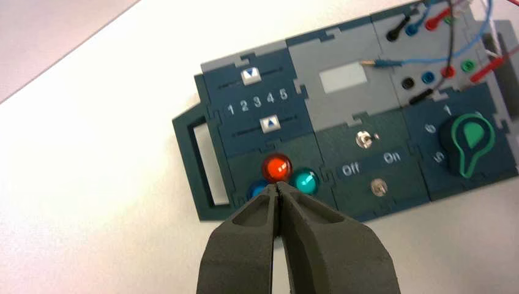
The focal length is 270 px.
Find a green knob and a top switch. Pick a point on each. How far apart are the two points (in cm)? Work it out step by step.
Green knob: pixel (467, 133), depth ≈ 26.6 cm
Top switch: pixel (251, 76), depth ≈ 27.9 cm
Difference in the image plane ≈ 22.8 cm
Depth difference = 27.9 − 26.6 = 1.3 cm
Straight-line distance = √(difference in the image plane² + depth difference²) = √(22.8² + 1.3²) = 22.8 cm
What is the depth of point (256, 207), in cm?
10.4
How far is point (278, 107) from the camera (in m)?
0.291
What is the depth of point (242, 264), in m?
0.069
